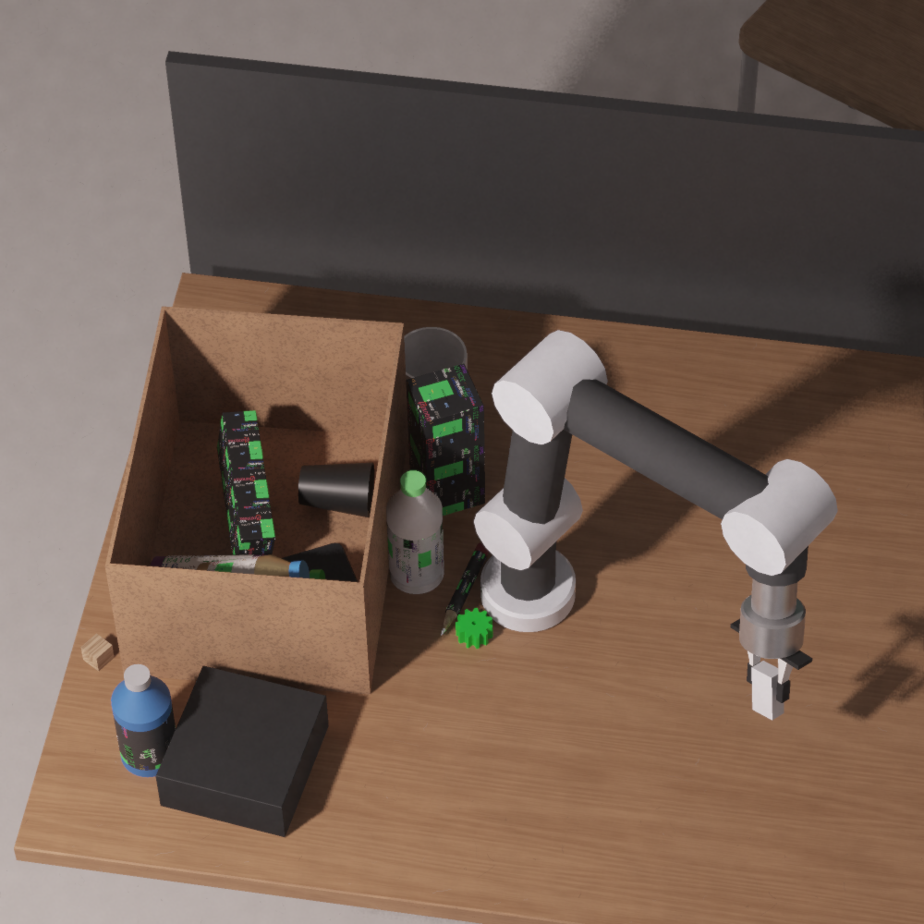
Q: How much is the distance from the marker @ (465,585) to the spot at (195,390)? (in meters) Answer in a sentence.
A: The real-world distance between the marker @ (465,585) and the spot at (195,390) is approximately 0.44 m.
Q: 5.7 m — is the block @ (765,690) closer than that to the camera?
A: Yes
Q: Give me the direct distance from the block @ (765,690) to the cup @ (338,487). (in meters) Answer in a sentence.
A: The block @ (765,690) and the cup @ (338,487) are 0.62 m apart.
Q: What is the depth separation between the marker @ (465,585) and the spot at (199,891), the farther of the two? (in meters) Answer in a sentence.
A: Compared with the marker @ (465,585), the spot at (199,891) is farther from the lens by 0.72 m.
Q: Relative to the camera, is the spot at (820,869) nearer than the spot at (143,194)?
A: Yes
Q: Say whether the box @ (447,436) is located less than 8.3 m from the camera that shot this.
A: Yes
